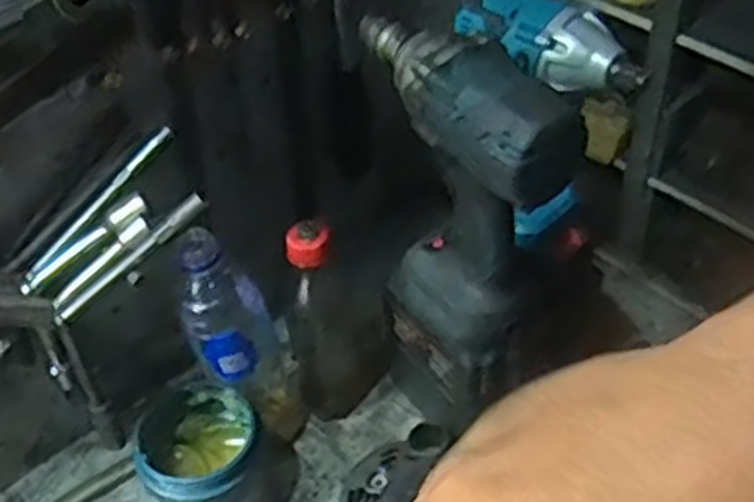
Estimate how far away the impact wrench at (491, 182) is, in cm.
62.5
